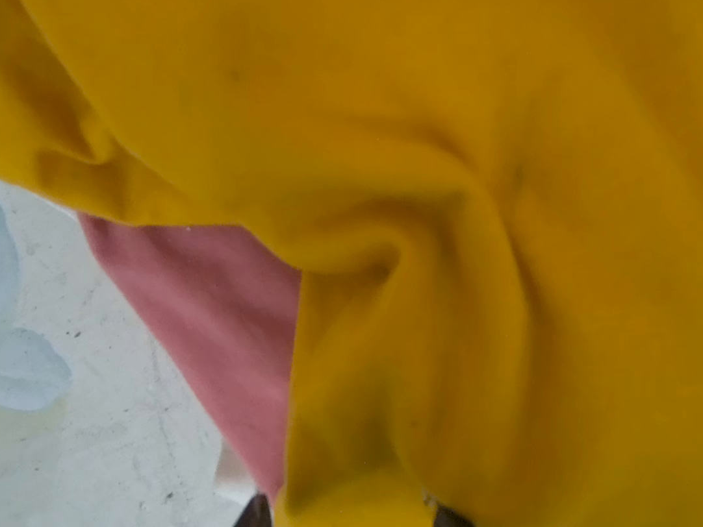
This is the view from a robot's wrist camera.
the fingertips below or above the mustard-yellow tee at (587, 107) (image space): below
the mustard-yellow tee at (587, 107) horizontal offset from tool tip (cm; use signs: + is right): 4.7
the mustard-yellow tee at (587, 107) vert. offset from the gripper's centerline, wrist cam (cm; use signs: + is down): -7.6
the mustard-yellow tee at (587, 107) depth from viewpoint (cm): 8.5
